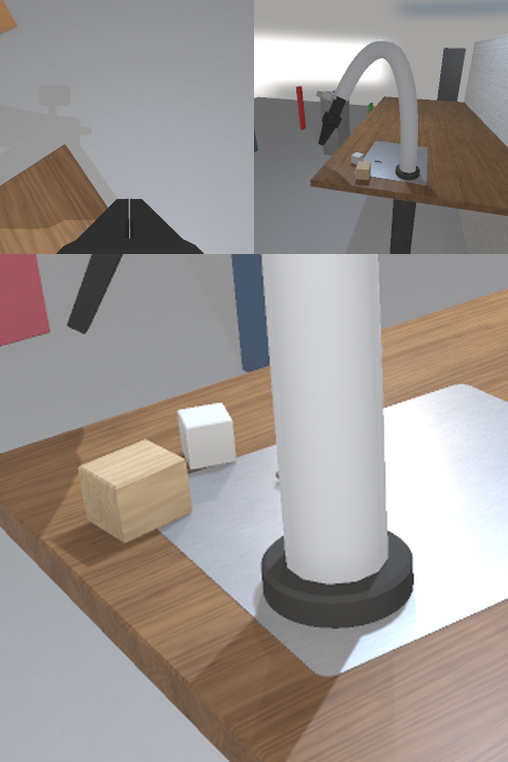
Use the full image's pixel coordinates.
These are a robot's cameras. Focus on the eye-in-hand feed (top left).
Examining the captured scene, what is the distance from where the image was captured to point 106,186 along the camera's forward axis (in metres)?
1.152

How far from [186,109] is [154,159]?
0.375 meters

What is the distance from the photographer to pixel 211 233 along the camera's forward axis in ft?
3.380

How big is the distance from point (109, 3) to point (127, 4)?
150mm

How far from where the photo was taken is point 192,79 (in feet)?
4.761

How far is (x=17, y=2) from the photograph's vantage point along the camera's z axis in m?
1.896

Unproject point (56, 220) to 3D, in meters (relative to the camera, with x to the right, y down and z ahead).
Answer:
(-0.074, 0.099, 0.236)

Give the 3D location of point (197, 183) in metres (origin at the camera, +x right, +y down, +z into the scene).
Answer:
(0.362, 0.292, 1.139)

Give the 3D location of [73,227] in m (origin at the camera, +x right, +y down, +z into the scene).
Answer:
(-0.056, 0.104, 0.233)

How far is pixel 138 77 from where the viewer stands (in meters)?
1.476

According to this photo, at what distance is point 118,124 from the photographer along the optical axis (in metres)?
1.317

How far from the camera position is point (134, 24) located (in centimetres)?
171.8

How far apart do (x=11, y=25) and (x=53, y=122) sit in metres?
0.951

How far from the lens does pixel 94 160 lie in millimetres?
1220

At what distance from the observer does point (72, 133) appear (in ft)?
4.273
